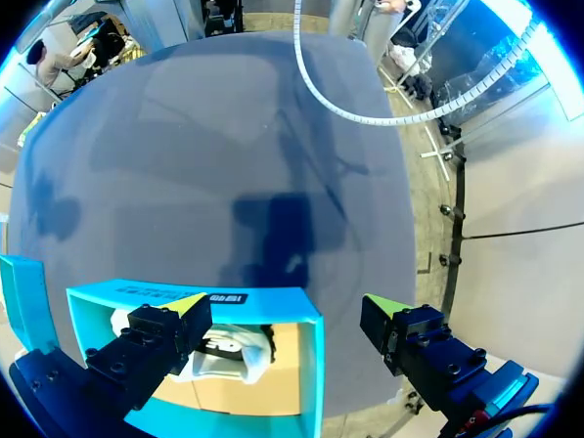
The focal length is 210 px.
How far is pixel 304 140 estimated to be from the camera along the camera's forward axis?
0.362m

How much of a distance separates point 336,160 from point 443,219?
136.5cm

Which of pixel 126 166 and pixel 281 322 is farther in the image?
pixel 126 166

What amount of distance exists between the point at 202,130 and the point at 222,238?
0.694 feet

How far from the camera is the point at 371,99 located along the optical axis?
1.292 ft

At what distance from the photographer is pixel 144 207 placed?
1.036 feet

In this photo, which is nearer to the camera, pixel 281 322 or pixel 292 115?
pixel 281 322

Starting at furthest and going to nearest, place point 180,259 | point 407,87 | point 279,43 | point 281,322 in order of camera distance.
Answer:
point 407,87 → point 279,43 → point 180,259 → point 281,322

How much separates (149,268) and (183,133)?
0.871 ft

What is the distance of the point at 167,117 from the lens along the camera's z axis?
0.342 meters

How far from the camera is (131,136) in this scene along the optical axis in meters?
0.329

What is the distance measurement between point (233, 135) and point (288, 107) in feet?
0.403

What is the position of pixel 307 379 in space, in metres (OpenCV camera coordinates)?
(0.024, 0.228, 0.228)

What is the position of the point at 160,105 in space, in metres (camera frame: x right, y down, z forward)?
(-0.293, -0.258, 0.345)

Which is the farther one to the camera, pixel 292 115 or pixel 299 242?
pixel 292 115

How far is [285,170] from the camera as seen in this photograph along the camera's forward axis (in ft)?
1.148

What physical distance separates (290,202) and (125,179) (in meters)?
0.342

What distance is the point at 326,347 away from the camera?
31.8 centimetres

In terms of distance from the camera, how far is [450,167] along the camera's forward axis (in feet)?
4.306

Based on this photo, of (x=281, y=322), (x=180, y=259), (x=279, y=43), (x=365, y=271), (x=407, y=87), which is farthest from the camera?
(x=407, y=87)

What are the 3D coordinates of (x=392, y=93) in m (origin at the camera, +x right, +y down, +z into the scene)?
(0.847, -1.045, 1.344)

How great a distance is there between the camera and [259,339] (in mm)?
236

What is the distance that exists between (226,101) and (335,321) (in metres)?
0.469
